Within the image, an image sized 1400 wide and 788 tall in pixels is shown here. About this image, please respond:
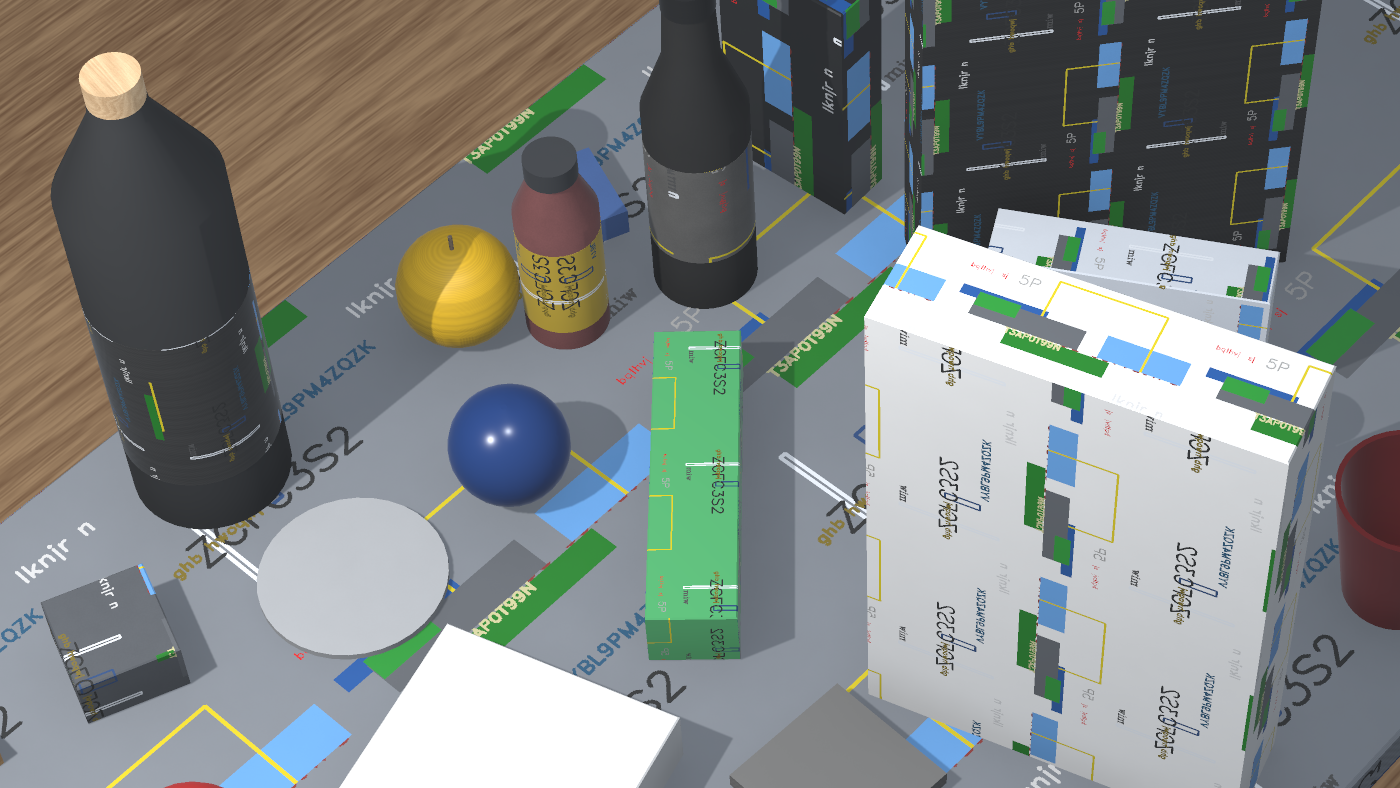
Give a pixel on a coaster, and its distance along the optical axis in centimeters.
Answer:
[353, 578], 180.2 centimeters

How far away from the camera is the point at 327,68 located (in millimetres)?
2936

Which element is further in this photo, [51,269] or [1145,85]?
[51,269]

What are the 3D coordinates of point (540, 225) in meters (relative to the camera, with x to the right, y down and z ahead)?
(-0.086, -0.091, 1.822)

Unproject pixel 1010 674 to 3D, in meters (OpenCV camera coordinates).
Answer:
(0.154, 0.139, 1.668)

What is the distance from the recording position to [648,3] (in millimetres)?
2968

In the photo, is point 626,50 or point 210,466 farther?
point 626,50

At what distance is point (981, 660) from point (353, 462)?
391 millimetres

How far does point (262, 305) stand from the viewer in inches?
109.09

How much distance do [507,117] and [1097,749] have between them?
52.28 inches

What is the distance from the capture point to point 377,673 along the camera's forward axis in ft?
5.801

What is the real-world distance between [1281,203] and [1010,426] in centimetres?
42.0

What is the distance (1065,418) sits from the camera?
1.492 metres

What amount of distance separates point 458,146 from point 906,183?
103.4cm

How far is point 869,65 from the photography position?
188.1 cm

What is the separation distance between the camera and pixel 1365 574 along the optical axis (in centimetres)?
172.1

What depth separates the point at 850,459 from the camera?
1842 mm

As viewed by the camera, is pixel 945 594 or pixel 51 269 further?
pixel 51 269
